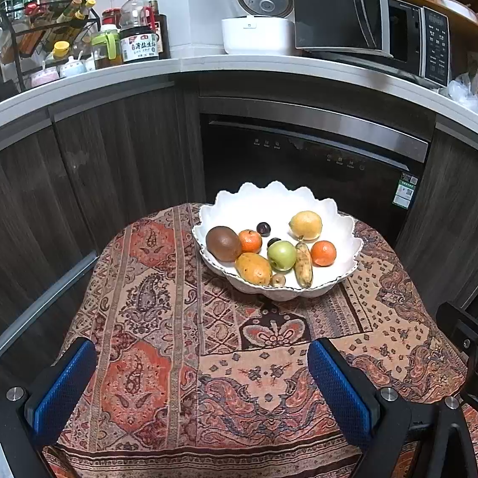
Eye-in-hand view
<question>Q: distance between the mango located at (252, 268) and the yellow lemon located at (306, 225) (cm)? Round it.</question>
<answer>Approximately 15 centimeters.</answer>
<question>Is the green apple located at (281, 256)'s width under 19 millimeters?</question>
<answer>No.</answer>
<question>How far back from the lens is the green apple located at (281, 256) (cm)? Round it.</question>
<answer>Approximately 39 centimeters.</answer>
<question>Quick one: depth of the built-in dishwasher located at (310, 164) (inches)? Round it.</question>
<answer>Approximately 22 inches.</answer>
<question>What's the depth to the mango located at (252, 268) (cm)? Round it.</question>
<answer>Approximately 38 centimeters.</answer>
